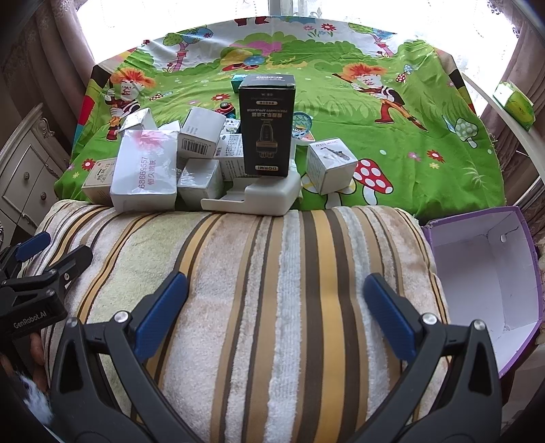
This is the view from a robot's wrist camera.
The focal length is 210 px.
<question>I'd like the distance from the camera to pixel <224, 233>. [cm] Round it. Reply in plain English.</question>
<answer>Along the camera's viewing axis, pixel <224, 233> is 13 centimeters out.</answer>
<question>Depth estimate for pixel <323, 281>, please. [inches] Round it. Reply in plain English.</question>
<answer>The distance from the camera to pixel <323, 281> is 4 inches.</answer>
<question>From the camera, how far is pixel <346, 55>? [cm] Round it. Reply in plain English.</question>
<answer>The camera is separated from pixel <346, 55> by 42 centimeters.</answer>
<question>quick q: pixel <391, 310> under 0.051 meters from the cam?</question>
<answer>no</answer>
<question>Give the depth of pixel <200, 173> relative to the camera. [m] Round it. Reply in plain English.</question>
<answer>The distance between the lens and pixel <200, 173> is 0.19 meters.</answer>
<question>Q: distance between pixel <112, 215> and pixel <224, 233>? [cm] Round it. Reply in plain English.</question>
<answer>Measured point to point, pixel <112, 215> and pixel <224, 233> are 13 centimeters apart.</answer>
